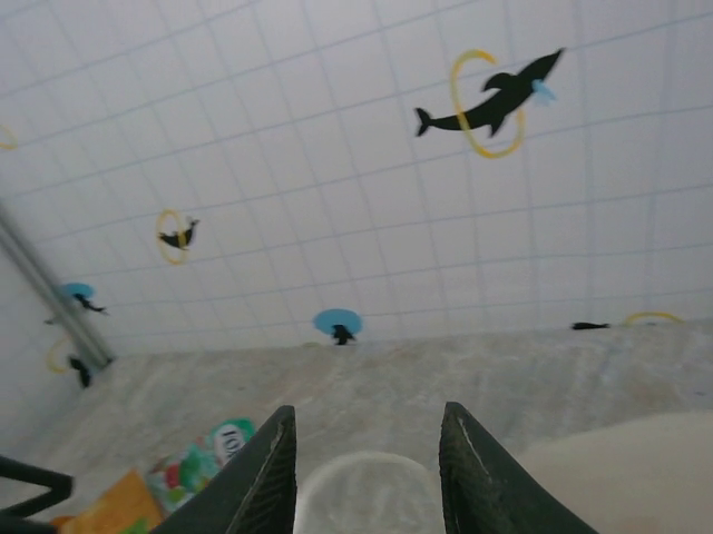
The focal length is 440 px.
Query: Next, the distance between pixel (13, 196) and pixel (107, 395). Use millimeters. No need to be exact. Just the number.
Result: 398
Query: Which lies at the greater depth: pixel (106, 97) or the white loop handle @ (362, 484)?
Result: pixel (106, 97)
Query: Give me the range from the camera to pixel (330, 141). Use millimeters. No need to be exact. Just the number.
Result: 583
Query: which of pixel (13, 196) and pixel (505, 149) does the camera see from farther away
Result: pixel (13, 196)
Query: Quick one: depth of pixel (107, 395), in millimeters? No need to be exact. Just the number.
Result: 816
Query: Estimate the distance between the camera and pixel (17, 225). Use millimeters. No need to be exact. Just the number.
Result: 804
Query: What's the range from the camera to pixel (95, 393), in millimeters? No need to be exact. Just the number.
Result: 836
